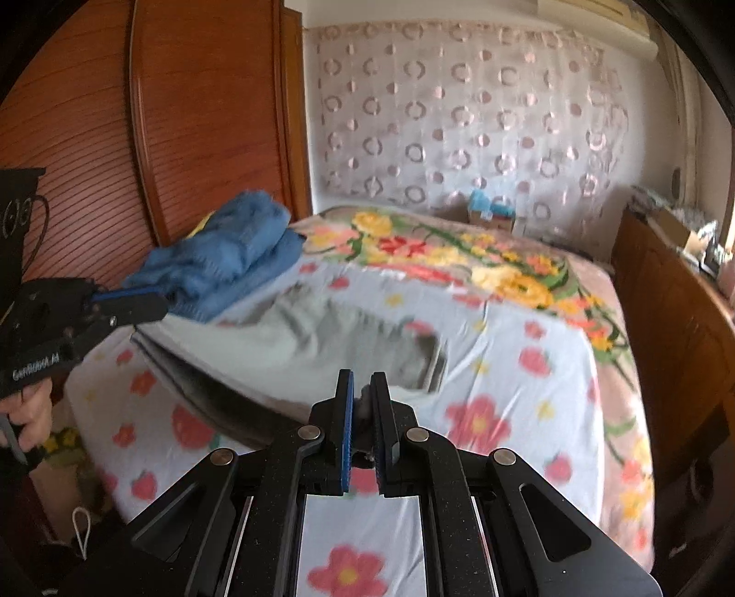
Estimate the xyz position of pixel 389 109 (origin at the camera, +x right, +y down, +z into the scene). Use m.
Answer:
(0.209, -1.366, 1.635)

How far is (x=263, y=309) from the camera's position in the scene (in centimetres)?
38.4

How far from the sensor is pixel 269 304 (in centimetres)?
39.4

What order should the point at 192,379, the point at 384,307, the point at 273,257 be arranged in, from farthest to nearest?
the point at 273,257, the point at 384,307, the point at 192,379

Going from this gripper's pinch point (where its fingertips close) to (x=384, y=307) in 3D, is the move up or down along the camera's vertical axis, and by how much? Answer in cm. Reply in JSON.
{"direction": "up", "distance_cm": 3.3}

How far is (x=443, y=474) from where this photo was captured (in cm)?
6.1

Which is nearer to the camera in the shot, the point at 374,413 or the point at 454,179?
the point at 374,413

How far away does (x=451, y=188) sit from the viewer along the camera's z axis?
1809 mm

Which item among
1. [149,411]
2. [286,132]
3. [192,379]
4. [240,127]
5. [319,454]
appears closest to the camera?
[319,454]

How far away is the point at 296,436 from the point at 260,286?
1.271 feet

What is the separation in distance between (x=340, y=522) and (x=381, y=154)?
2129 mm

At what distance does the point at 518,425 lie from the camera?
0.228 m

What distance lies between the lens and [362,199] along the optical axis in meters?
2.151

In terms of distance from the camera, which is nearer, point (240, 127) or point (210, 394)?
point (210, 394)

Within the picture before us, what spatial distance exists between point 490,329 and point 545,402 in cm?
12.6

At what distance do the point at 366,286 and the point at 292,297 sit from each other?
4.54 inches

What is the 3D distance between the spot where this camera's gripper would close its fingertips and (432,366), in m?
0.171

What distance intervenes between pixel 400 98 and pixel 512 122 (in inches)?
30.44

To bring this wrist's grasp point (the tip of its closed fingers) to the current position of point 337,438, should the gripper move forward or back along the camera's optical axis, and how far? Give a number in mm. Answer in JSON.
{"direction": "back", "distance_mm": 52}

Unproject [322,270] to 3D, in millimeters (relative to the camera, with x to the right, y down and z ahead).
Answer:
(-62, -57, 465)

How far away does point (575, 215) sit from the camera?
142.0 centimetres

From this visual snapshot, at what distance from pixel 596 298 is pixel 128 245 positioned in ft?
5.465

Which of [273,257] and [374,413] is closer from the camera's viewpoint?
[374,413]

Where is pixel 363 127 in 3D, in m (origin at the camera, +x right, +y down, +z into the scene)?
(0.027, -1.297, 1.791)

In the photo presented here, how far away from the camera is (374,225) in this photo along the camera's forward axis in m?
1.295

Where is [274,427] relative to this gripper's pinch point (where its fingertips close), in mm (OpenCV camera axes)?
(-50, 34, 18)

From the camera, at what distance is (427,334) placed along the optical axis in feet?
1.065
